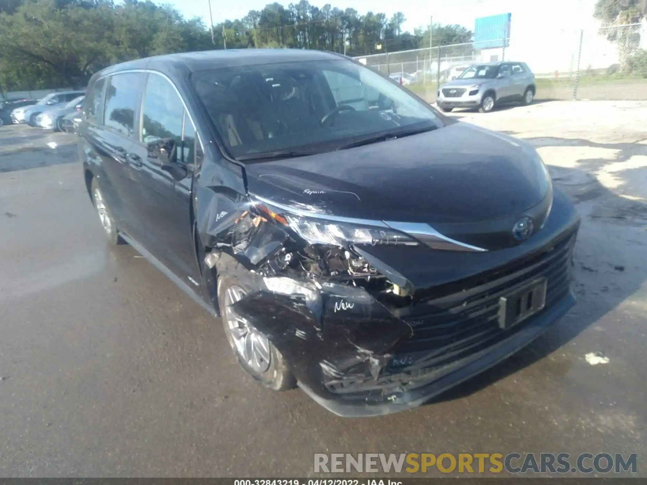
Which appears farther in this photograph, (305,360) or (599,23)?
(599,23)

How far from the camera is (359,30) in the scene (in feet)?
215

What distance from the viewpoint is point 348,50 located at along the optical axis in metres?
56.8

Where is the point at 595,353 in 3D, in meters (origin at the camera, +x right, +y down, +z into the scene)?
(1.66, 0.68, 3.23)

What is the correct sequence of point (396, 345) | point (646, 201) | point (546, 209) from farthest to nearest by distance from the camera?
point (646, 201), point (546, 209), point (396, 345)

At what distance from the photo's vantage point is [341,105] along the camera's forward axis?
3859 millimetres

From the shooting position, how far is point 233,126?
327cm

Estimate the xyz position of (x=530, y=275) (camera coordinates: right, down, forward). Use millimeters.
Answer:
(1041, 166, 2655)

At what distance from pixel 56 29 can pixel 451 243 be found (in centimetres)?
4687

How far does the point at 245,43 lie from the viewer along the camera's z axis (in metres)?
54.3

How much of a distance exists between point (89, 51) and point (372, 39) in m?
35.4

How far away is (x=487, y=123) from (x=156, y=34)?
39546 millimetres

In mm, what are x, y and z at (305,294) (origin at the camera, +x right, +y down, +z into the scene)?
(-81, 233, 2349)

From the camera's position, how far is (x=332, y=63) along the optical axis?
418cm

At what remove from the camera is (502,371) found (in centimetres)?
311

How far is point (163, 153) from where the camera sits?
3359 mm

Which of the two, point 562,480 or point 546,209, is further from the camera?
point 546,209

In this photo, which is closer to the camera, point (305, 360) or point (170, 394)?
point (305, 360)

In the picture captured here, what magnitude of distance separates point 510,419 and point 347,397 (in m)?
0.93

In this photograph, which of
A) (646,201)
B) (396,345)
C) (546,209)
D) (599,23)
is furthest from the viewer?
(599,23)

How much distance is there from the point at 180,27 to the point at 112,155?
48135mm

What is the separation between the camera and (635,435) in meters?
2.56

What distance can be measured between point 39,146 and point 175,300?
14512 millimetres
